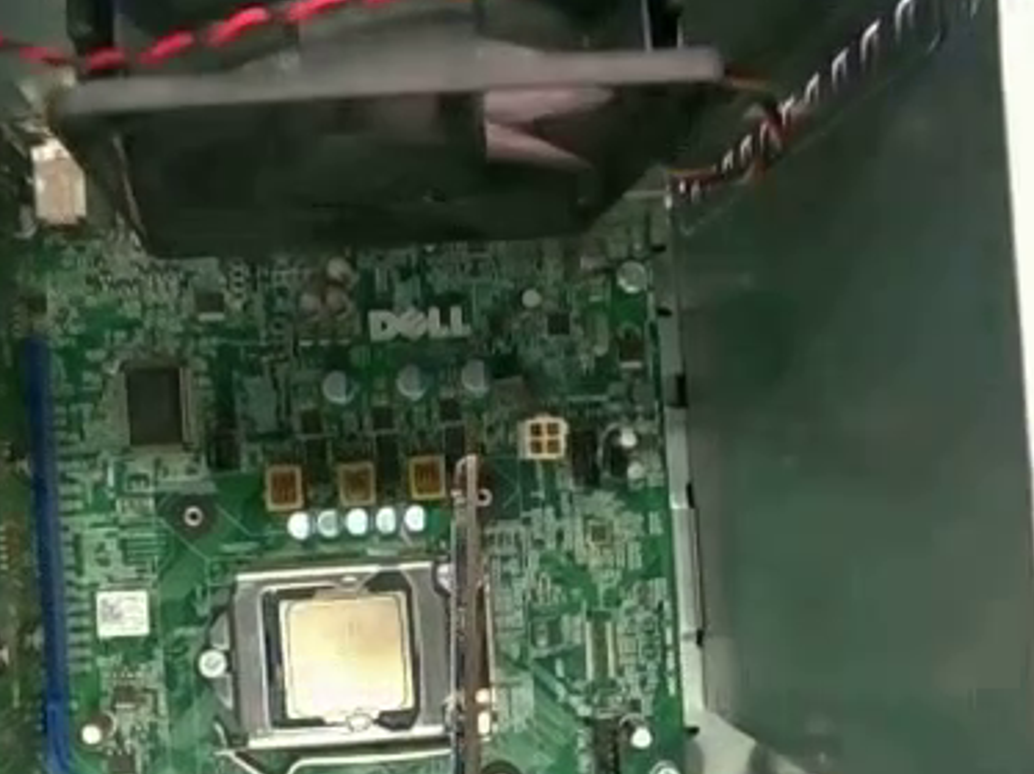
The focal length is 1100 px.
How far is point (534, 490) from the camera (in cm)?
28.8
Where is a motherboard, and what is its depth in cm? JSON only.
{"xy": [89, 515], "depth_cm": 28.3}
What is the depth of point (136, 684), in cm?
28.3
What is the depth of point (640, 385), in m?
0.289
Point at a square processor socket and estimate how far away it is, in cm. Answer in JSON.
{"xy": [335, 648], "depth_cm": 28.0}
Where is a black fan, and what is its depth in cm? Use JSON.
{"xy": [349, 92], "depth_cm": 14.3}
